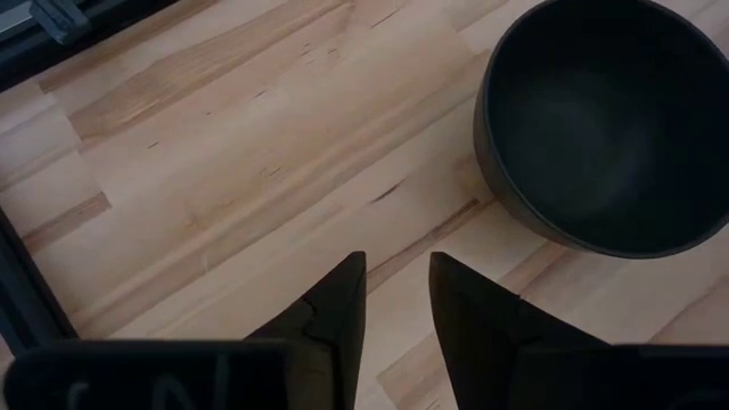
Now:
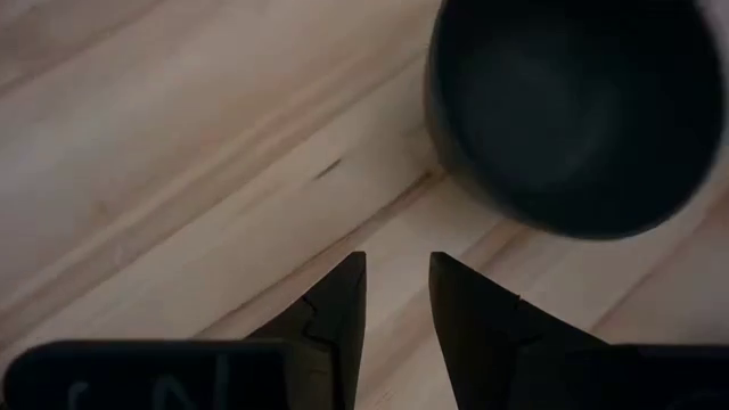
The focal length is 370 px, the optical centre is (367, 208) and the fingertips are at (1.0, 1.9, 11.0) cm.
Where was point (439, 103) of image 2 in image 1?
[487, 136]
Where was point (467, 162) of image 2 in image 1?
[512, 188]
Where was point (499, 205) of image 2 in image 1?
[542, 228]
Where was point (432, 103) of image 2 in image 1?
[481, 136]
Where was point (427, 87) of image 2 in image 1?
[477, 122]
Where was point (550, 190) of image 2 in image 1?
[592, 216]
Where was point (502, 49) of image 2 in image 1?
[544, 90]
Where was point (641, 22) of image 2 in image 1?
[671, 68]
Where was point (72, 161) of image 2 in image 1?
[172, 182]
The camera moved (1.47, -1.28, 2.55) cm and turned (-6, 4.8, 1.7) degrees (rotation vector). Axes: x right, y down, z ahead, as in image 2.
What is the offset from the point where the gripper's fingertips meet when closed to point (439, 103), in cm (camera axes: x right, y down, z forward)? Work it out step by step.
In image 1: (487, 136)
Lens distortion: small, but the point shifts too little to triangulate reliably
Depth by eye: about 15.8 cm
Right of the camera = (x - centre x) * depth / focal length = (439 - 367) * 15.8 / 370 = 3.1 cm
Down from the camera = (y - centre y) * depth / focal length = (103 - 208) * 15.8 / 370 = -4.5 cm
From the fingertips = (right, down, depth) - fingertips = (3.1, -4.5, 15.8) - (1.0, 1.9, 11.0) = (2.1, -6.4, 4.8) cm
Is that point where the fingertips would close? no
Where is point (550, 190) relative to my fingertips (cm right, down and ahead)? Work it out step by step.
In image 1: (592, 216)
Lens distortion: small
With the camera's turn undone = (592, 216) rotated by (6, -4.8, -1.7) degrees = (552, 172)
Disparity in y = 172 - 190 = -18 px
Pixels from centre = 172 - 208 = -36 px
Depth = (focal length * move down - pixels from centre * move ahead) / disparity = (370 * (-1.28) - (-36) * 2.55) / (-18) = (-473.6 - (-91.8)) / (-18) = -381.8 / (-18) = 21.2 cm
Right of the camera = (x - centre x) * depth / focal length = (550 - 367) * 21.2 / 370 = 10.5 cm
Down from the camera = (y - centre y) * depth / focal length = (190 - 208) * 21.2 / 370 = -1.0 cm
From the fingertips = (right, down, depth) - fingertips = (10.5, -1.0, 21.2) - (1.0, 1.9, 11.0) = (9.5, -2.9, 10.2) cm
Is that point where the fingertips would close? no
